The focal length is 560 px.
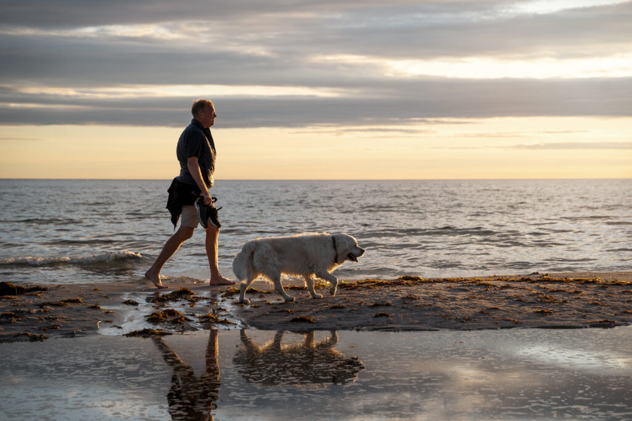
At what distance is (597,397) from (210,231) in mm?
5824

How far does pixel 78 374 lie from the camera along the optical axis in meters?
4.31

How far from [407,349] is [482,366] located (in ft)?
2.35

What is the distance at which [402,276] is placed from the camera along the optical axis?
33.0 feet

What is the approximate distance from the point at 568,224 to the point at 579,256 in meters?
13.8

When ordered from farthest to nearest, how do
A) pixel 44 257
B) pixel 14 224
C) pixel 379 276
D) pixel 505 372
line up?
pixel 14 224, pixel 44 257, pixel 379 276, pixel 505 372

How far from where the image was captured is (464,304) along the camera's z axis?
6641mm

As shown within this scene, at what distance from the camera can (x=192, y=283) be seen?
922 cm

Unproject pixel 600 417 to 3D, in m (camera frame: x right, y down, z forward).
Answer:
(1.73, 1.26, 3.43)

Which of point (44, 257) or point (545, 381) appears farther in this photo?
point (44, 257)

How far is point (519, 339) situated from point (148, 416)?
11.4ft

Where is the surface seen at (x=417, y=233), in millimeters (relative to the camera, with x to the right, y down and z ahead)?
(4037, 908, 22453)

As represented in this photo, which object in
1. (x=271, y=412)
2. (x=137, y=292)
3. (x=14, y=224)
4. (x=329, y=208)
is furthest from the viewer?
(x=329, y=208)

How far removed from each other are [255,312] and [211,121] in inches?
120

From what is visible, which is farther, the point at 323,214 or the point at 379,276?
the point at 323,214

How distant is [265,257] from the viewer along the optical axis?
734 centimetres

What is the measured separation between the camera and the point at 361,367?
4.47 m

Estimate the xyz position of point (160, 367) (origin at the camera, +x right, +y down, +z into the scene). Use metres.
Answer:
(-1.23, 1.25, 4.49)

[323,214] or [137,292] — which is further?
[323,214]

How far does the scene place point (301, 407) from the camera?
3.61 meters

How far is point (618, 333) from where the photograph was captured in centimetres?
550

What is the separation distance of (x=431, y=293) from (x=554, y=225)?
2156cm

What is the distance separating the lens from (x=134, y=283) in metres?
9.05
